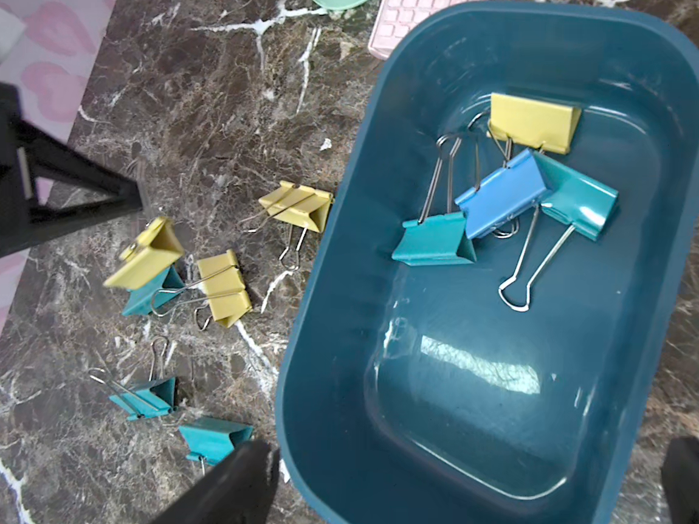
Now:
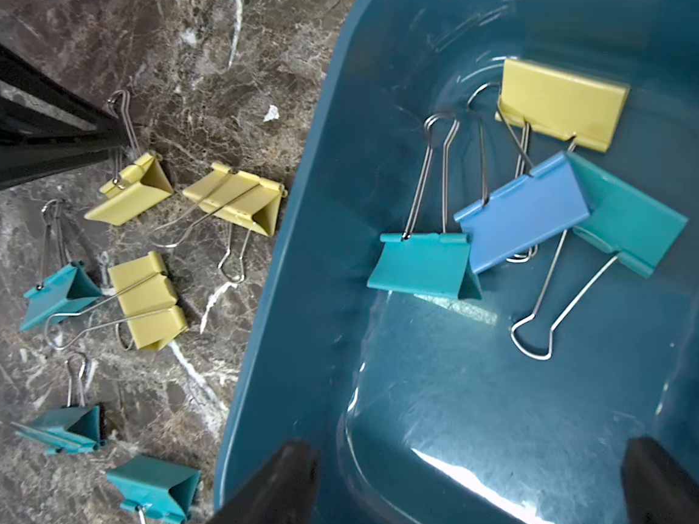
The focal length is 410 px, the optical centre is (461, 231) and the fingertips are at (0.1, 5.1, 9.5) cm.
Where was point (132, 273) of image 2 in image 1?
[213, 265]
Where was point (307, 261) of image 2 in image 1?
[347, 240]
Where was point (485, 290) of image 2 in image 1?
[480, 258]
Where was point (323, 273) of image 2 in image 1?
[359, 250]
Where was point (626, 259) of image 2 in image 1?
[580, 228]
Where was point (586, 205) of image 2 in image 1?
[545, 185]
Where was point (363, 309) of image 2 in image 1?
[388, 279]
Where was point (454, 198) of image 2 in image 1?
[456, 193]
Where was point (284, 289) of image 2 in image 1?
[329, 261]
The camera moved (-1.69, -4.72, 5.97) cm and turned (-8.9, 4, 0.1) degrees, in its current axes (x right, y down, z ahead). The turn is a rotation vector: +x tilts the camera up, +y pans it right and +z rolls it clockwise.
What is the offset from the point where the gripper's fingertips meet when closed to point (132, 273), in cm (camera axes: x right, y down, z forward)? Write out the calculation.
In image 1: (213, 265)
Lens distortion: small
Corrected for the turn = (213, 265) rotated by (8.9, -4, -0.1) degrees = (172, 202)
Parallax in y = 202 - 273 = -71 px
Pixels from centre = 202 - 231 = -29 px
Depth = (focal length * move down - pixels from centre * move ahead) / parallax = (410 * (-4.72) - (-29) * 5.97) / (-71) = (-1935.2 - (-173.13)) / (-71) = -1762.07 / (-71) = 24.8 cm
Right of the camera: about -19.9 cm
Down from the camera: about 2.3 cm
From the fingertips = (right, down, depth) - fingertips = (-19.9, 2.3, 24.8) - (0.1, 5.1, 9.5) = (-20.0, -2.8, 15.3) cm
Would the fingertips close on that exact spot? no
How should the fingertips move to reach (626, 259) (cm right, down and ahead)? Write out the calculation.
In image 1: (580, 228)
Lens distortion: small
Corrected for the turn = (580, 228) rotated by (8.9, -4, -0.1) degrees = (551, 164)
Parallax in y = 164 - 259 = -95 px
Pixels from centre = 164 - 231 = -67 px
Depth = (focal length * move down - pixels from centre * move ahead) / parallax = (410 * (-4.72) - (-67) * 5.97) / (-95) = (-1935.2 - (-399.99)) / (-95) = -1535.21 / (-95) = 16.2 cm
Right of the camera = (x - centre x) * depth / focal length = (626 - 461) * 16.2 / 410 = 6.5 cm
Down from the camera = (y - centre y) * depth / focal length = (259 - 231) * 16.2 / 410 = 1.1 cm
From the fingertips = (right, down, depth) - fingertips = (6.5, 1.1, 16.2) - (0.1, 5.1, 9.5) = (6.4, -4.0, 6.7) cm
Would the fingertips close on that exact spot? no
